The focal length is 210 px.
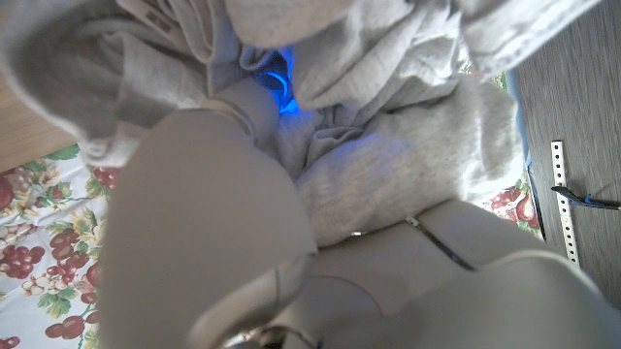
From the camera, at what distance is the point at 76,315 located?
1.359 ft

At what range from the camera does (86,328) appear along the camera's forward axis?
421mm

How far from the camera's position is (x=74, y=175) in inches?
14.87

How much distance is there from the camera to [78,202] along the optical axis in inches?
15.22
